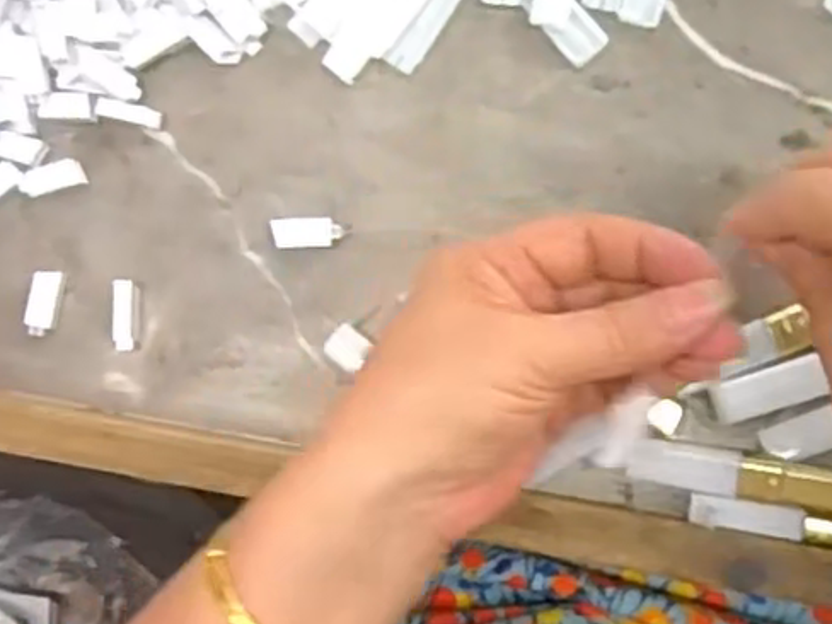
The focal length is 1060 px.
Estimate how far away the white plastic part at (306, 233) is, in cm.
38.6
